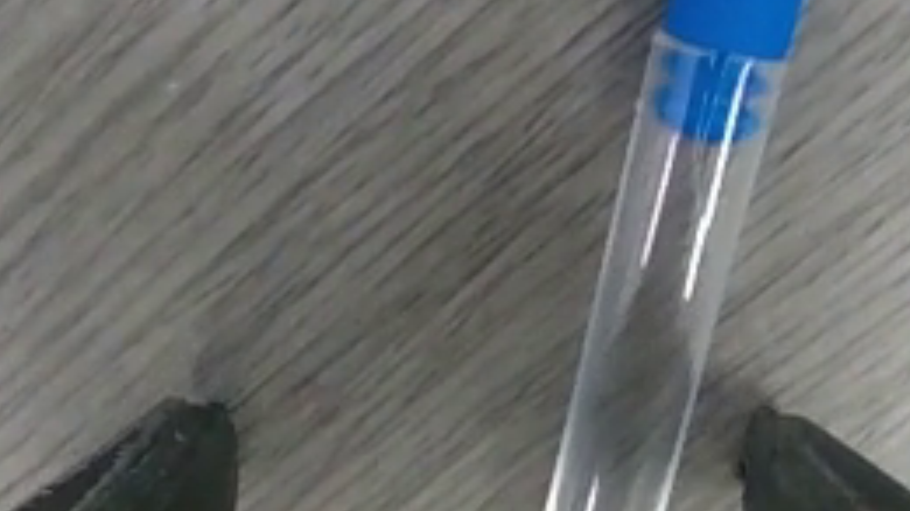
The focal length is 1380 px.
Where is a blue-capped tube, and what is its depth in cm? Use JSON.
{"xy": [729, 29], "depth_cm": 12.9}
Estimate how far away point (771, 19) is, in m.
0.13
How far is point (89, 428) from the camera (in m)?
0.15
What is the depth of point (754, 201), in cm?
14.5
